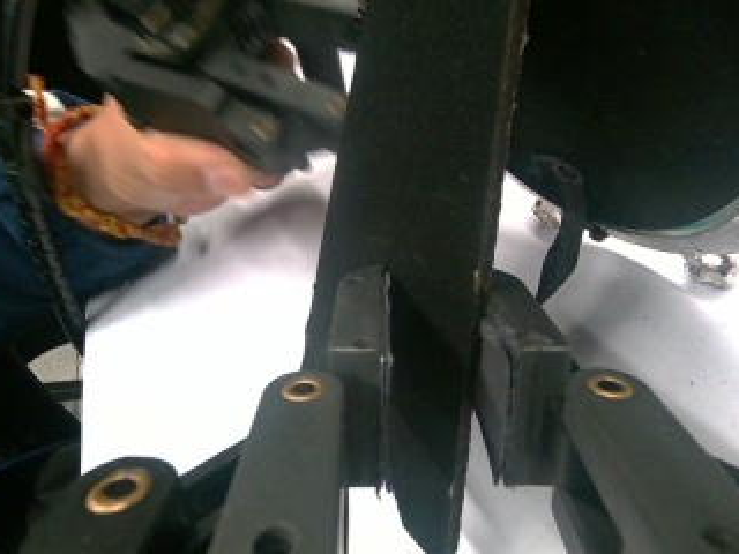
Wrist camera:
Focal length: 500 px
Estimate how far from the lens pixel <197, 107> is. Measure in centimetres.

15.5

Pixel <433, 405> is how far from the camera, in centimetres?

8.6

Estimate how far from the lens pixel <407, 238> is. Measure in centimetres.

9.2

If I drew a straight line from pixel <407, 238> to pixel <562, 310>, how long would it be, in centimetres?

9.0

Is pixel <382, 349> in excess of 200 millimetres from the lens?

No.

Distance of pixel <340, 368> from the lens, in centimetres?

7.2

